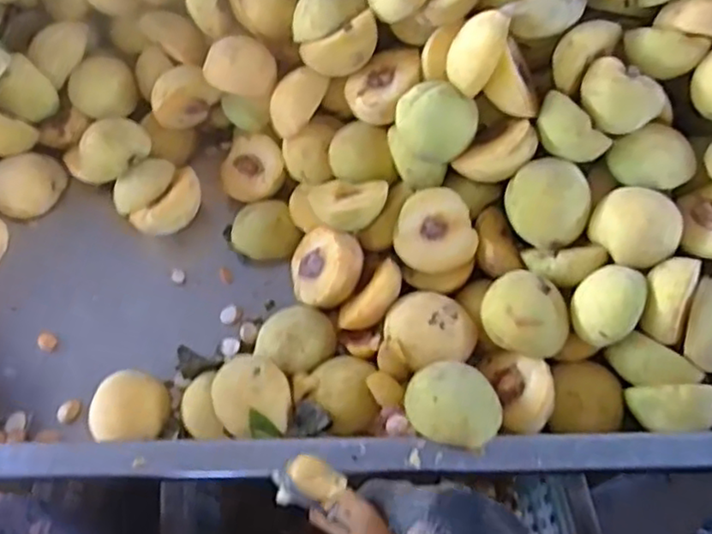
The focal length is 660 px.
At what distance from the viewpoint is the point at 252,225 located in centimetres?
53.9

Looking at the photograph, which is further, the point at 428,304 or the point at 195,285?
the point at 195,285

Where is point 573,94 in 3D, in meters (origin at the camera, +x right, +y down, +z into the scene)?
(0.160, -0.127, 0.481)

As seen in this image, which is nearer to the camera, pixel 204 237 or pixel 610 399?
pixel 610 399

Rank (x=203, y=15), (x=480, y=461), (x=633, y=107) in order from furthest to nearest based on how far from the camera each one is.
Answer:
(x=203, y=15) > (x=633, y=107) > (x=480, y=461)

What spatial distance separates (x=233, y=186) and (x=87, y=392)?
19.9cm

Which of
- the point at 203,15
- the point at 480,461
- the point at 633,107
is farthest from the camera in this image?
the point at 203,15

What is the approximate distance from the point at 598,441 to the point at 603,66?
25.3 cm

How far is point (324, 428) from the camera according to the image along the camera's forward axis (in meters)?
0.444

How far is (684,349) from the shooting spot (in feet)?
1.439

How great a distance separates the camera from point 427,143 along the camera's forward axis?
1.586 ft

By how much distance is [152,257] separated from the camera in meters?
0.546

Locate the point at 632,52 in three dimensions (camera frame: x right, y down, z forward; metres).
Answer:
(0.204, -0.159, 0.483)

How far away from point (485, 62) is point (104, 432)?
14.50 inches

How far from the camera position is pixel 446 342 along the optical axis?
1.488ft

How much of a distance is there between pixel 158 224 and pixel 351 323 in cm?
18.1

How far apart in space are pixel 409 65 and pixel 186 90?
187mm

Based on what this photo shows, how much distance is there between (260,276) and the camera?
1.734 feet

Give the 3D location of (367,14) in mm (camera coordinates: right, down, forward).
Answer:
(9, -197, 501)

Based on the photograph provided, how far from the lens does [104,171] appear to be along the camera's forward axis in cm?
52.2

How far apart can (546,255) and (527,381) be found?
9.3 centimetres

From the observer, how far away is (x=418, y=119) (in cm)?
47.5
